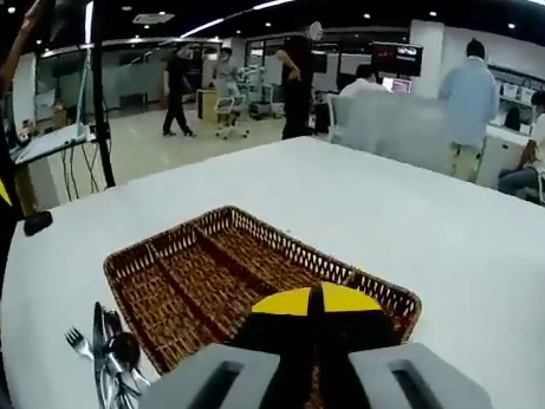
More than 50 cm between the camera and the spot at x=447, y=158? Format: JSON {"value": true}
